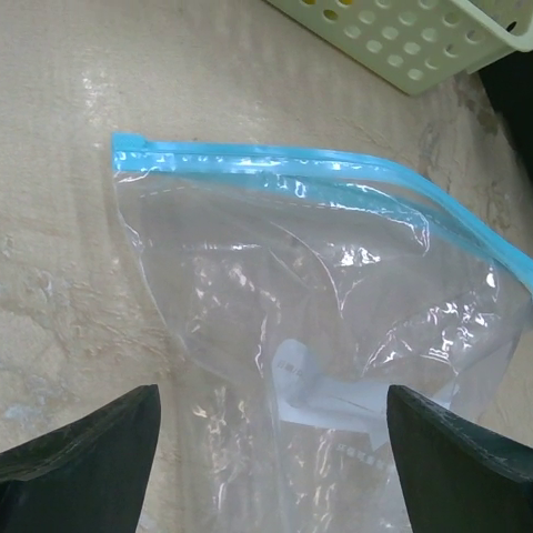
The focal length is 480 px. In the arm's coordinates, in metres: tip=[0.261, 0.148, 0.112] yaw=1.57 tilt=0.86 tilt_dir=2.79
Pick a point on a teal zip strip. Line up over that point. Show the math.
Teal zip strip: at (139, 154)
Going straight down, the gripper lands at: (194, 355)
Error right in the image ≈ -0.034 m
Error up in the image ≈ 0.086 m
Image right, in the arm's axes = (cos(yaw), sin(yaw)) = (cos(1.57), sin(1.57)) = (0.001, 1.000)
Image up, in the arm's axes = (-sin(yaw), cos(yaw)) = (-1.000, 0.001)
Move = error right × image right + error up × image up = -0.034 × (0.001, 1.000) + 0.086 × (-1.000, 0.001) = (-0.086, -0.034) m
Goal = tip + move = (0.261, 0.148) + (-0.086, -0.034) = (0.175, 0.114) m
Distance to move = √((-0.086)² + (-0.034)²) = 0.092 m
Lined up before the move (within 0.02 m)? 0.092 ≥ 0.02, so no
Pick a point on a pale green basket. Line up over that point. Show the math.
Pale green basket: at (418, 39)
Going straight down, the gripper lands at: (194, 355)
Error right in the image ≈ 0.103 m
Error up in the image ≈ 0.162 m
Image right, in the arm's axes = (cos(yaw), sin(yaw)) = (cos(1.57), sin(1.57)) = (0.001, 1.000)
Image up, in the arm's axes = (-sin(yaw), cos(yaw)) = (-1.000, 0.001)
Move = error right × image right + error up × image up = 0.103 × (0.001, 1.000) + 0.162 × (-1.000, 0.001) = (-0.162, 0.103) m
Goal = tip + move = (0.261, 0.148) + (-0.162, 0.103) = (0.099, 0.251) m
Distance to move = √((-0.162)² + 0.103²) = 0.192 m
Lined up before the move (within 0.02 m)? 0.192 ≥ 0.02, so no
